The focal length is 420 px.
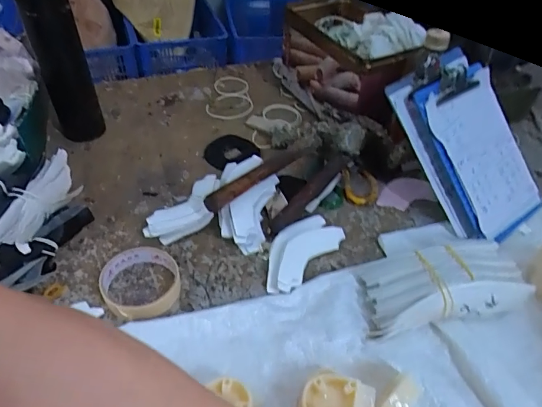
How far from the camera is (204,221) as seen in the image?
53.4 cm

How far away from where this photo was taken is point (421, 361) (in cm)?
41.9

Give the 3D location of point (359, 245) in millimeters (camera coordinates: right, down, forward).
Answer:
(115, 55, 541)

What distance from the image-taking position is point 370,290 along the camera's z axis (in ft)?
1.504

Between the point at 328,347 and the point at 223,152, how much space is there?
0.357 meters

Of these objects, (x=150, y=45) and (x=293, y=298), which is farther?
(x=150, y=45)

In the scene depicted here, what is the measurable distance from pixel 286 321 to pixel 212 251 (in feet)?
0.444

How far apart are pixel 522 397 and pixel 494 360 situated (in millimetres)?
40

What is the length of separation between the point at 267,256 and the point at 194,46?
160.6 centimetres

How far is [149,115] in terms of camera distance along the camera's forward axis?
714mm

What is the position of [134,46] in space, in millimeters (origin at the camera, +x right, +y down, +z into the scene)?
(-572, -657, 1773)

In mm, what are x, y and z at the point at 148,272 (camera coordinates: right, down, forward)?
(-145, 81, 490)

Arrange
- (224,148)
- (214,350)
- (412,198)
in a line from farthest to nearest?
(224,148) → (412,198) → (214,350)

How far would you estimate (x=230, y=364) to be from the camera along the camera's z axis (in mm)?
411

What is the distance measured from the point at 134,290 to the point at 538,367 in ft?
1.467

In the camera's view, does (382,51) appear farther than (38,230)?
Yes

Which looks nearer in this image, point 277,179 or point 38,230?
point 38,230

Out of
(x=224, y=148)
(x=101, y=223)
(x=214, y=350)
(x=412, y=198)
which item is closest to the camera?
(x=214, y=350)

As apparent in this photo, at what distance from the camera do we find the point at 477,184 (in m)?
0.549

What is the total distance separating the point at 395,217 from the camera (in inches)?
22.85

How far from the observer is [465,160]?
55.0 centimetres

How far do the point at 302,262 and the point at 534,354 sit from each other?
10.62 inches

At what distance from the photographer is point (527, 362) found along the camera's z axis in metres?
0.435
